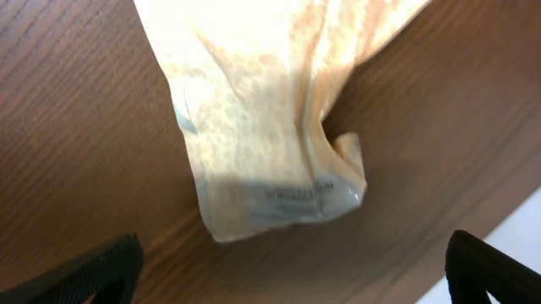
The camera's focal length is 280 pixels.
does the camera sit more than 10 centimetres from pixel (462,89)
yes
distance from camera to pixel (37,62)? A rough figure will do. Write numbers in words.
fourteen centimetres
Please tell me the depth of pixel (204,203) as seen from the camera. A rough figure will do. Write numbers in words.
twenty centimetres
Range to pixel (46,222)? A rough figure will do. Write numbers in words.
seventeen centimetres
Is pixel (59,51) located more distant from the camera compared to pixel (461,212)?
no
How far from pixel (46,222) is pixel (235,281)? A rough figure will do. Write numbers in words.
fifteen centimetres
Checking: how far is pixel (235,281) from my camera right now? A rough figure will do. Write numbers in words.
twenty-five centimetres
